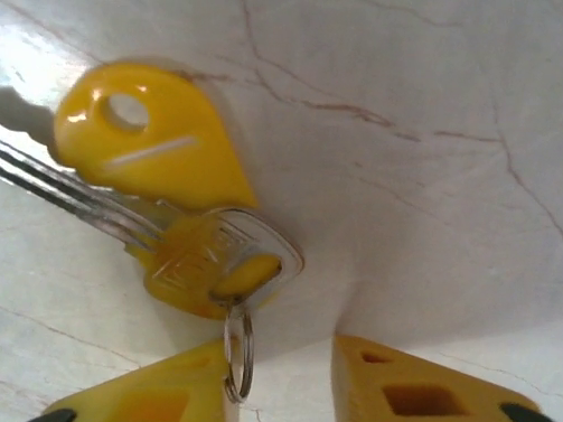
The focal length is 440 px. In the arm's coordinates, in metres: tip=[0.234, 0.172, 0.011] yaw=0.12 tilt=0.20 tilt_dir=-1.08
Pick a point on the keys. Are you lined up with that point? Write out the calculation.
Keys: pixel (153, 144)
Where the gripper would land: (283, 353)
Offset right in the image ≈ -0.018 m
Offset up in the image ≈ 0.054 m
Image right, in the arm's axes = (cos(yaw), sin(yaw)) = (cos(0.12), sin(0.12)) = (0.993, 0.120)
Image up, in the arm's axes = (-sin(yaw), cos(yaw)) = (-0.120, 0.993)
Move = offset right × image right + offset up × image up = -0.018 × (0.993, 0.120) + 0.054 × (-0.120, 0.993) = (-0.024, 0.051) m
Target = tip + move = (0.234, 0.172) + (-0.024, 0.051) = (0.210, 0.223) m
Distance to move = √((-0.024)² + 0.051²) = 0.056 m
Lined up (within 0.02 m)? 0.056 ≥ 0.02, so no
